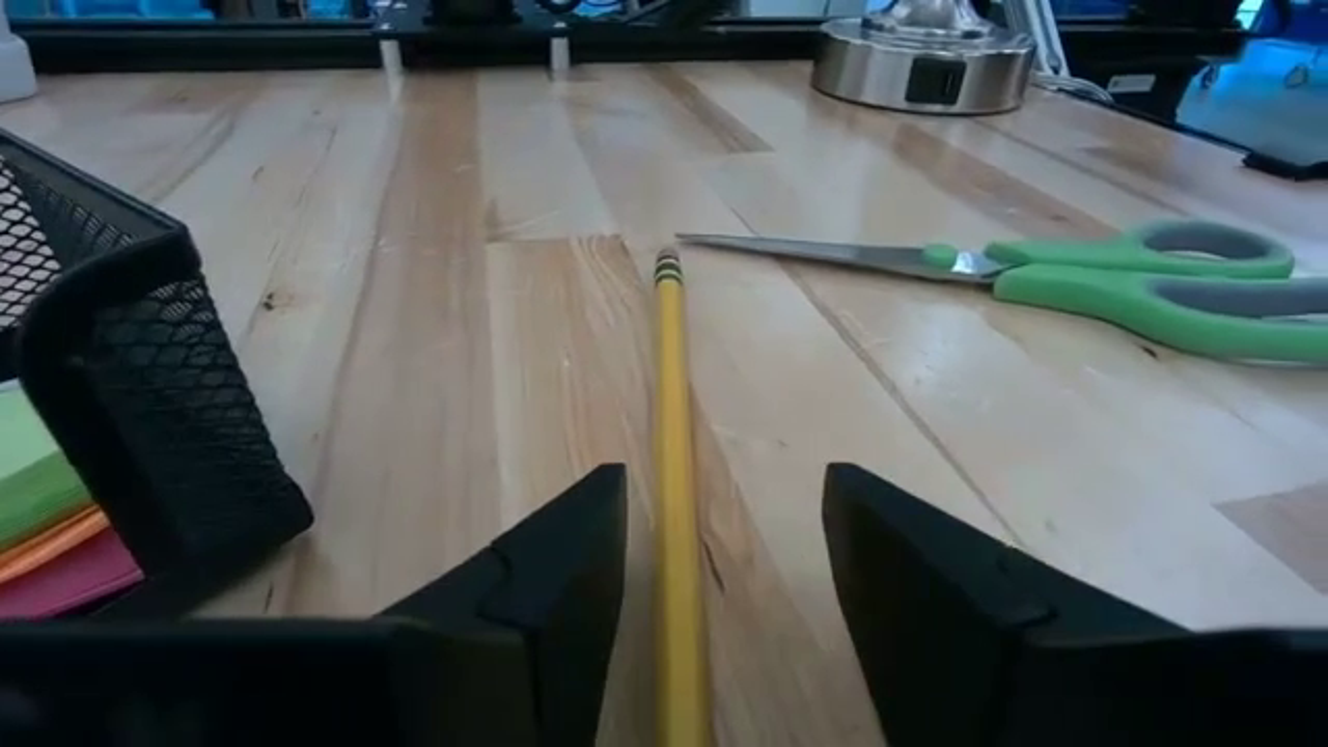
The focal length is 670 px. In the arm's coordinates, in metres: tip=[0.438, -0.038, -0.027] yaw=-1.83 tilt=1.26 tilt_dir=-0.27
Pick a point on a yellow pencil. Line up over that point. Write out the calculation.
Yellow pencil: pixel (675, 457)
Going straight down, the gripper lands at: (722, 558)
Error right in the image ≈ -0.009 m
Error up in the image ≈ 0.020 m
Image right, in the arm's axes = (cos(yaw), sin(yaw)) = (cos(-1.83), sin(-1.83)) = (-0.256, -0.967)
Image up, in the arm's axes = (-sin(yaw), cos(yaw)) = (0.967, -0.256)
Move = error right × image right + error up × image up = -0.009 × (-0.256, -0.967) + 0.020 × (0.967, -0.256) = (0.022, 0.004) m
New position = tip + move = (0.438, -0.038) + (0.022, 0.004) = (0.460, -0.034) m
Length of the move = √(0.022² + 0.004²) = 0.022 m
Lined up already (within 0.02 m)? 0.022 ≥ 0.02, so no
